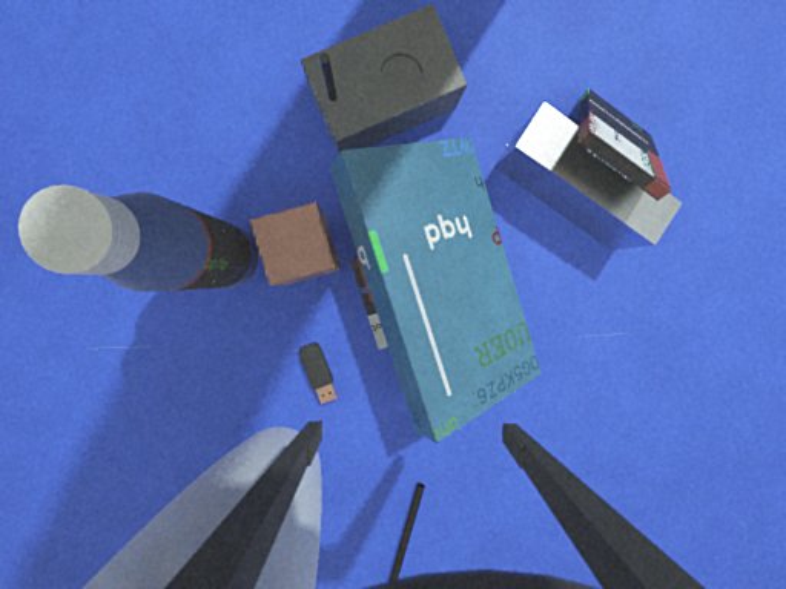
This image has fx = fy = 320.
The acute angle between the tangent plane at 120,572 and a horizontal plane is 89 degrees.
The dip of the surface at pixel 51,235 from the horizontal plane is 0 degrees.
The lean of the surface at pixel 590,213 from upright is 0 degrees.
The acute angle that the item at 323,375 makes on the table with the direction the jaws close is 69 degrees.
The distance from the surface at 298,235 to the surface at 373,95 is 4.0 inches.
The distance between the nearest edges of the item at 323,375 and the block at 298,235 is 1.8 inches.
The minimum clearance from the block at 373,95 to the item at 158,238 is 3.3 inches.
